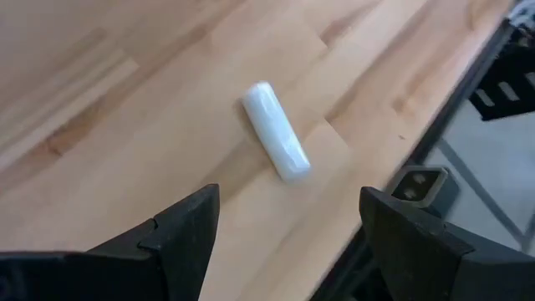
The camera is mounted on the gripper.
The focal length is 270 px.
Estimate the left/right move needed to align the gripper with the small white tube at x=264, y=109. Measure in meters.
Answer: It comes to 0.014 meters to the left.
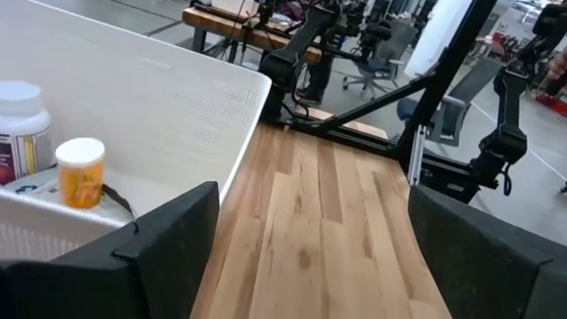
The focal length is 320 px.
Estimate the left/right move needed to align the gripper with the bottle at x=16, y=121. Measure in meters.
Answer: It comes to 0.325 meters to the left.
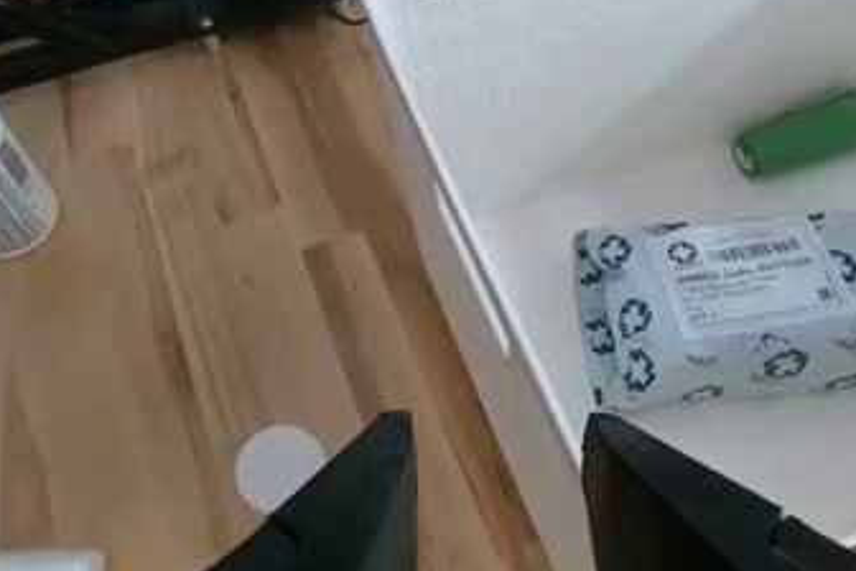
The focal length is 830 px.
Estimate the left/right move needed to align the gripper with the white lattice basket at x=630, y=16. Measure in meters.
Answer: It comes to 0.095 meters to the right.
